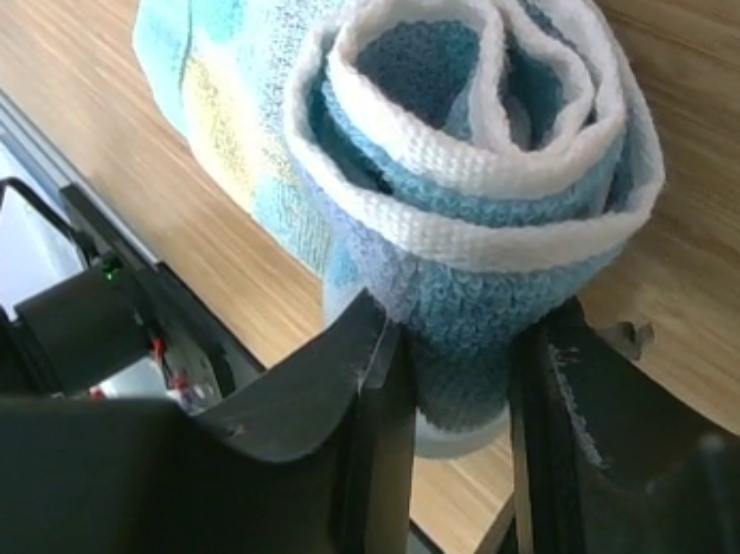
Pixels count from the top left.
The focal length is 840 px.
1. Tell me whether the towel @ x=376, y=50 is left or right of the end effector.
left
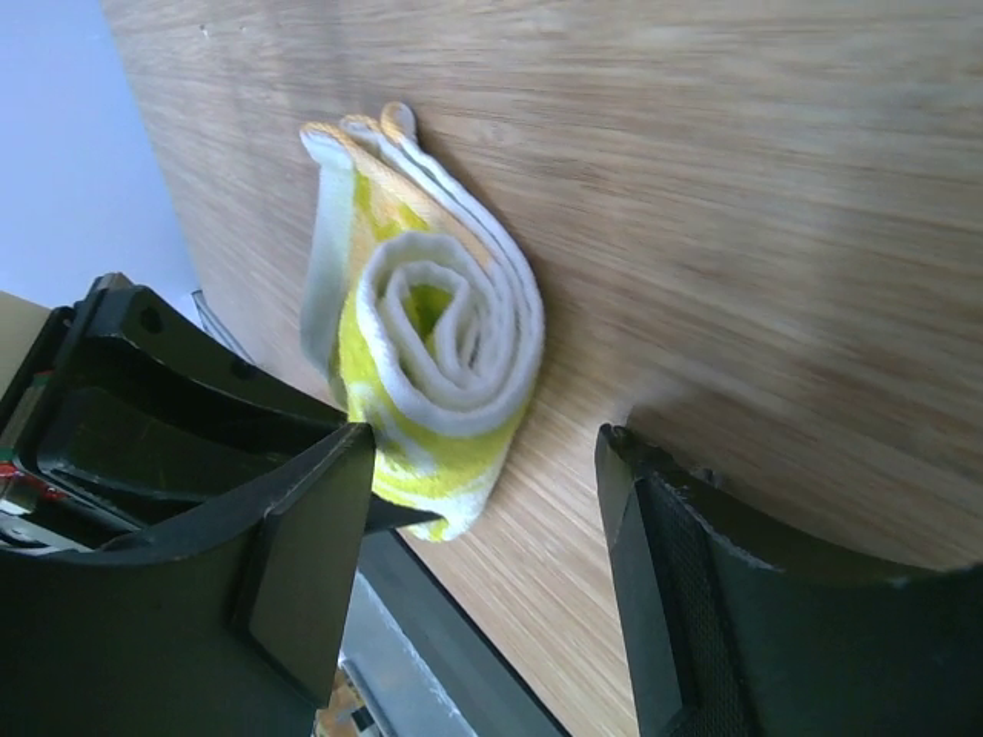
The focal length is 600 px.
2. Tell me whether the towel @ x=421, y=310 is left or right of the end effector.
left
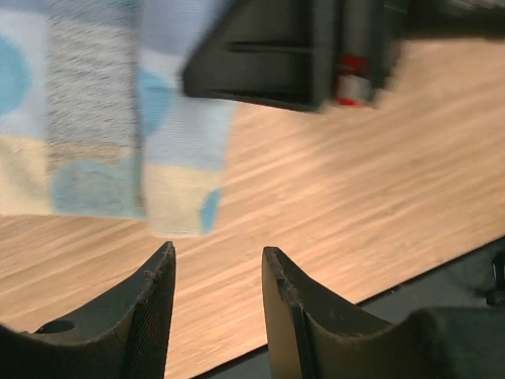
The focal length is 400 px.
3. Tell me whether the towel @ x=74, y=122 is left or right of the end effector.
left
